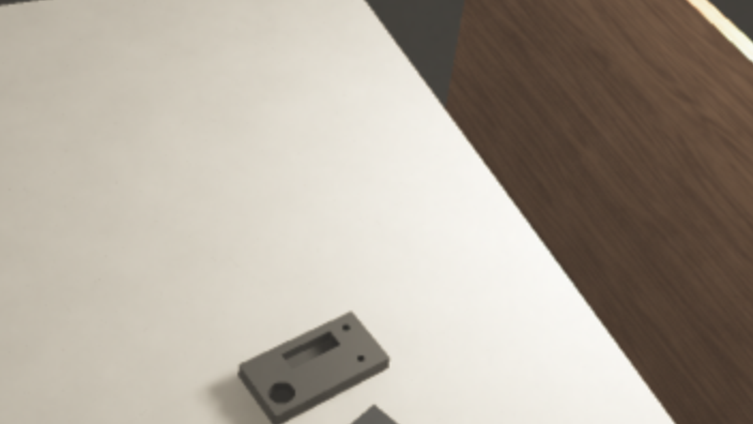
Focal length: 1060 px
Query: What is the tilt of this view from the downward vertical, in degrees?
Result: 45
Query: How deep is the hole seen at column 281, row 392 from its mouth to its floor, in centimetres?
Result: 1.2
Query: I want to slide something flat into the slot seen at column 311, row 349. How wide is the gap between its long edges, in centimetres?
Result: 1.9
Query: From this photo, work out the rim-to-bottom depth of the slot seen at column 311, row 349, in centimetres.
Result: 1.2
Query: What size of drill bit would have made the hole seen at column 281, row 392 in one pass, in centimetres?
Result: 2.3
